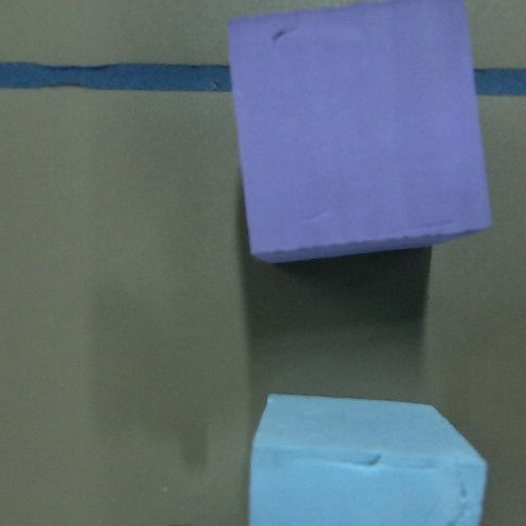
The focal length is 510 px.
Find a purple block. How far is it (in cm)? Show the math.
Pixel: (356, 101)
Endpoints: (239, 142), (477, 115)
Span in the image = √((477 − 239)² + (142 − 115)²) = 240 px
Real span ≈ 5.8 cm
Distance from the camera = focal length × real span ÷ span in the image = 510 × 5.8 ÷ 240 = 12.3 cm
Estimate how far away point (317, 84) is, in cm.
12.4
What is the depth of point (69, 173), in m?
0.184
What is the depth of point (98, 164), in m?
0.184
